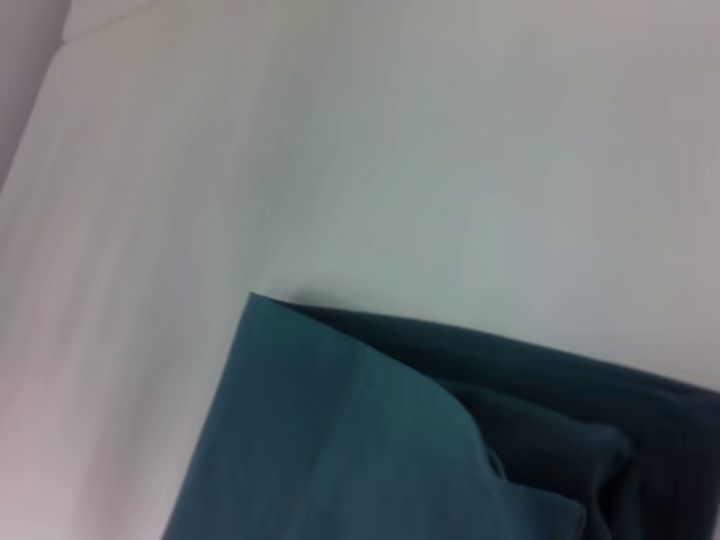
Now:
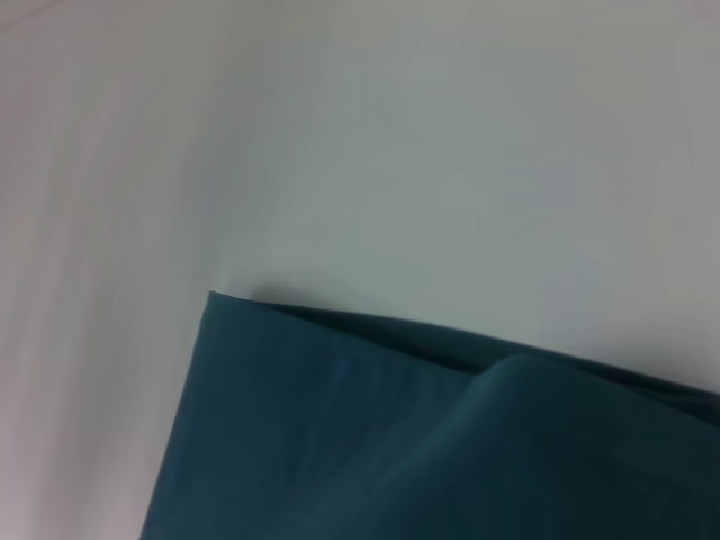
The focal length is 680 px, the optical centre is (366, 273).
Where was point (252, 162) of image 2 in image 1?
[303, 166]
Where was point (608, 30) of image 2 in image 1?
[648, 45]
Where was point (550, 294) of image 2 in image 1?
[585, 291]
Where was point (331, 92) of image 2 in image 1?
[380, 102]
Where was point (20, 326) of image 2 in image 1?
[74, 318]
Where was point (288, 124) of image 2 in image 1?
[338, 131]
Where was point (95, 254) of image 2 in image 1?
[149, 252]
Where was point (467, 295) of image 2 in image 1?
[504, 291]
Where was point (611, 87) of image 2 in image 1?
[650, 97]
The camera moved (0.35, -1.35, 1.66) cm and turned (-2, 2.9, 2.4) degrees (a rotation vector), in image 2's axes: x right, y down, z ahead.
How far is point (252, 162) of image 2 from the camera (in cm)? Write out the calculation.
In image 1: (303, 166)
Lens distortion: small
With the camera's turn undone = (303, 166) rotated by (2, -2.9, -2.4) degrees = (263, 144)
Disparity in y = 144 - 162 = -18 px
Pixels from centre = 144 - 273 = -129 px
Depth = (focal length * move down - pixels from centre * move ahead) / disparity = (680 * (-1.35) - (-129) * 1.66) / (-18) = (-918 - (-214.14)) / (-18) = -703.86 / (-18) = 39.1 cm
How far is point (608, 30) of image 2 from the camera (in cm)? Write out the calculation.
In image 1: (648, 45)
Lens distortion: small
With the camera's turn undone = (648, 45) rotated by (2, -2.9, -2.4) degrees = (602, 12)
Disparity in y = 12 - 30 = -18 px
Pixels from centre = 12 - 273 = -261 px
Depth = (focal length * move down - pixels from centre * move ahead) / disparity = (680 * (-1.35) - (-261) * 1.66) / (-18) = (-918 - (-433.26)) / (-18) = -484.74 / (-18) = 26.9 cm
